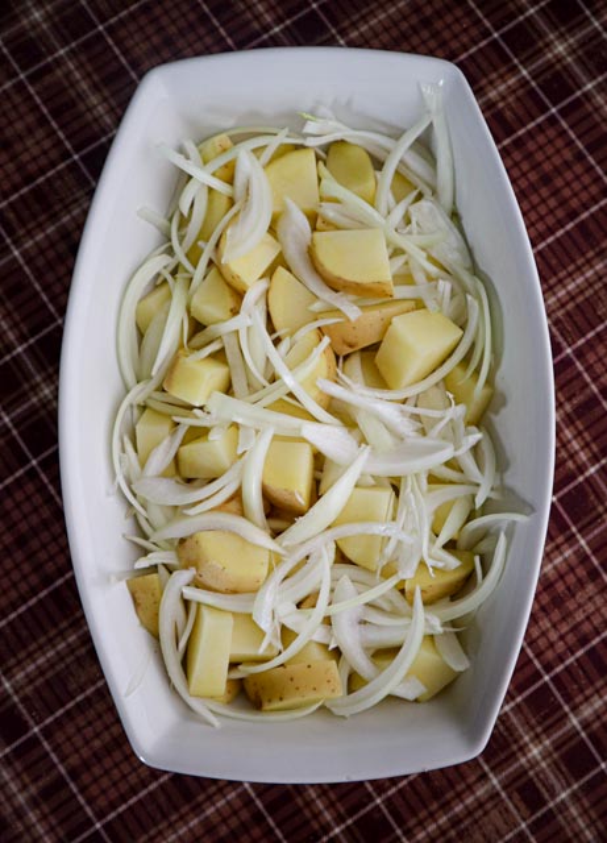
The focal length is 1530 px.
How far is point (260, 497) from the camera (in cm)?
69.0
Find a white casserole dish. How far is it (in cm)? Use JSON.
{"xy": [102, 395], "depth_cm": 69.9}
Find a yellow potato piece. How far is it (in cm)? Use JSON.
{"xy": [418, 669], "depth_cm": 70.2}
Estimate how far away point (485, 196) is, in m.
0.69
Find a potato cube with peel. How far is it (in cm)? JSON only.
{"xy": [294, 685], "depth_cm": 69.1}
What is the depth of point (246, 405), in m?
0.69
